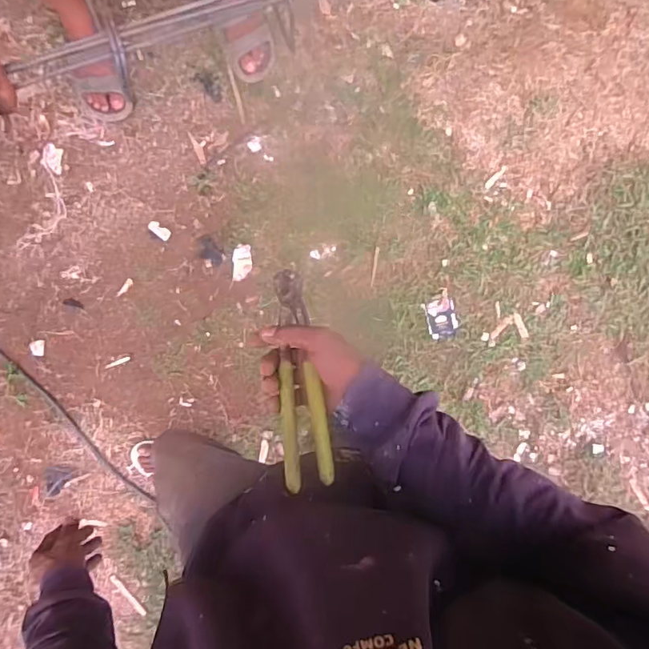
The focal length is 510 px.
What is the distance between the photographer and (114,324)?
1.299 metres

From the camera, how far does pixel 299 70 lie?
4.516 feet

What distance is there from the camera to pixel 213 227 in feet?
4.382

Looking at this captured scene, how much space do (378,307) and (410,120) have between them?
0.497 meters

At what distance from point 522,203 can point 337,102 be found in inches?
22.37

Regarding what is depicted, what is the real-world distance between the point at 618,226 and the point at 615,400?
19.45 inches

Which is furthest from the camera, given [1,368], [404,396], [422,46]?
[422,46]

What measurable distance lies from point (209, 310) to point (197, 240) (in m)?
0.182

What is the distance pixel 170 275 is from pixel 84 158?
0.363 metres

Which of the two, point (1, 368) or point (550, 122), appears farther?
point (550, 122)

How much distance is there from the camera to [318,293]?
1.412 meters

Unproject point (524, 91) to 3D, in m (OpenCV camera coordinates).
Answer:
(0.527, -0.610, 1.408)

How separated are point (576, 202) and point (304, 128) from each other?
0.767 metres

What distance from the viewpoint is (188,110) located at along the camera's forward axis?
4.416 feet

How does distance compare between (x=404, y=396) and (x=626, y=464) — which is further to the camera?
(x=626, y=464)

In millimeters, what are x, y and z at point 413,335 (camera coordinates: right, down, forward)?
(245, 34, 1426)

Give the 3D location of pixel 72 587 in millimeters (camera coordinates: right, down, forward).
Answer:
(-309, 323, 605)

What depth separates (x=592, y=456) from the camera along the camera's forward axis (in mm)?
1484

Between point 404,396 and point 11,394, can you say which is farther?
point 11,394

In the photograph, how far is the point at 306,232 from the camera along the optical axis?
4.517 feet

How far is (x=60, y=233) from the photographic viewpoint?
1.304m

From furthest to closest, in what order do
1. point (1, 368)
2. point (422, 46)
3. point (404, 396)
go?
point (422, 46)
point (1, 368)
point (404, 396)

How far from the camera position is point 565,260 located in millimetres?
1460
